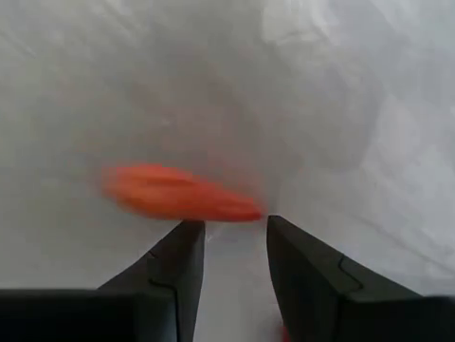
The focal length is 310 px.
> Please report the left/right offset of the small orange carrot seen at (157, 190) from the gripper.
2.8 centimeters left.
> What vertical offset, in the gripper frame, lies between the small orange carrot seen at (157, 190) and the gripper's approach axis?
1.4 centimeters up.
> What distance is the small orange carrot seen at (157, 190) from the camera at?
About 10.4 centimeters.
